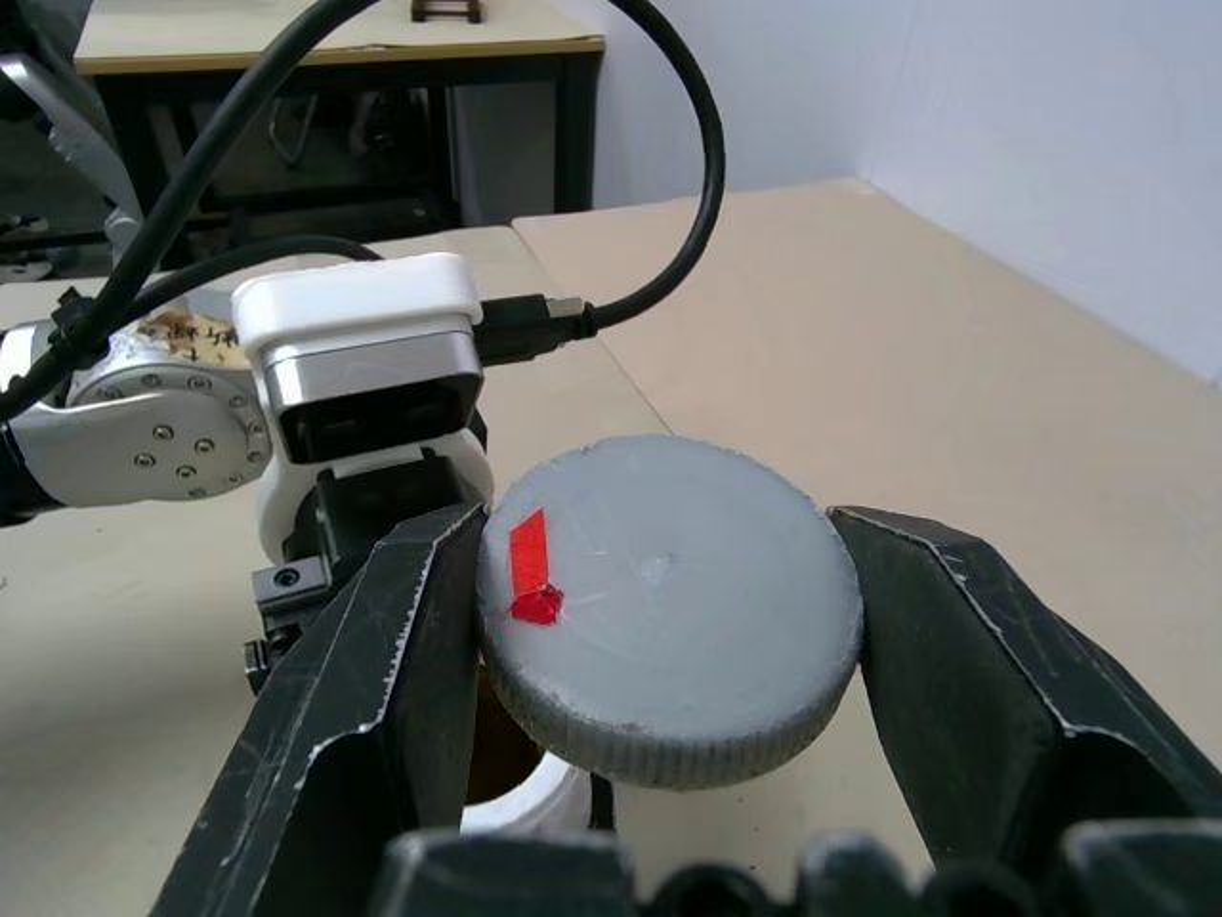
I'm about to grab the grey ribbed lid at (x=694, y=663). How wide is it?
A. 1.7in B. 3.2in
A.

